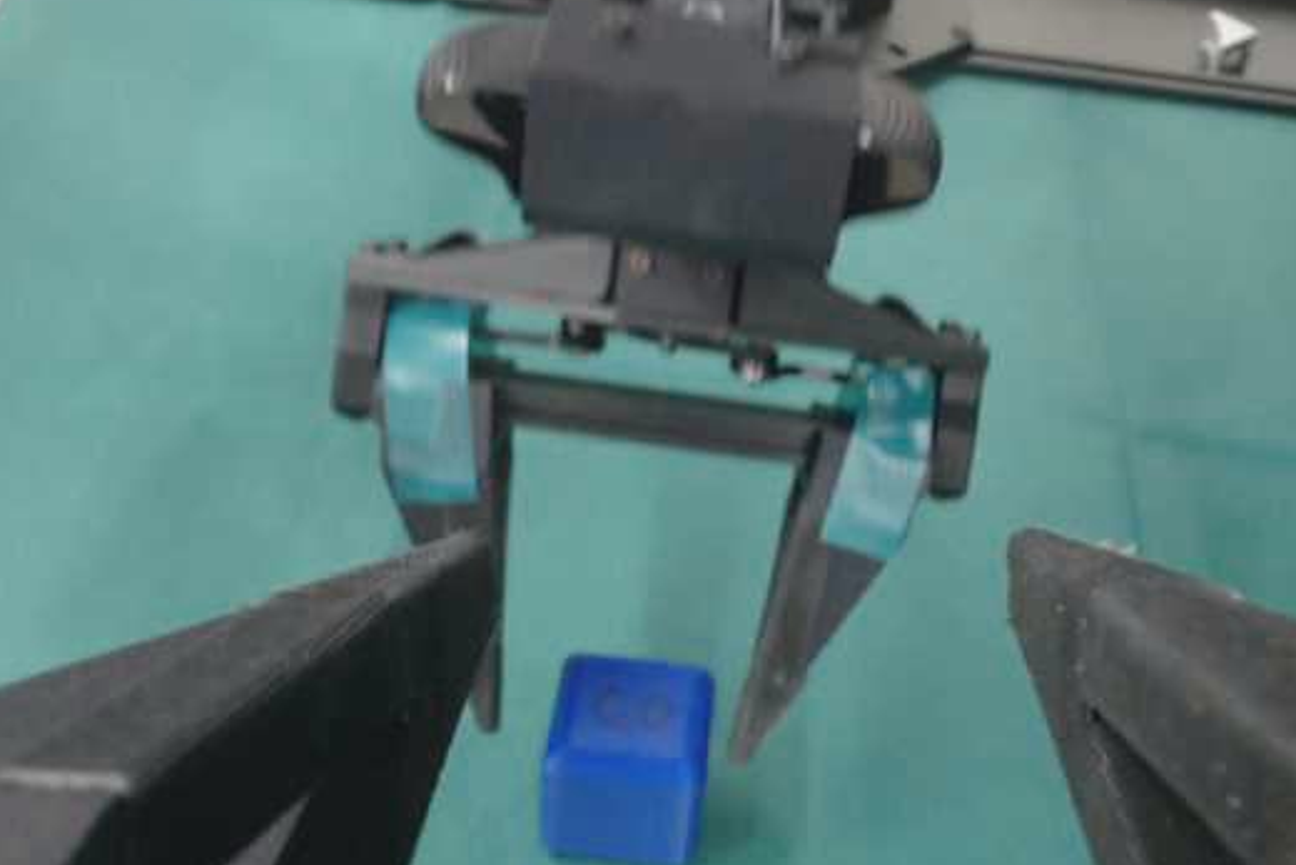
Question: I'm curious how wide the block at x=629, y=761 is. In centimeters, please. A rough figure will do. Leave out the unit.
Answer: 4

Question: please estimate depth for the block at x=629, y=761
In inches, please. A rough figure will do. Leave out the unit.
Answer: 15

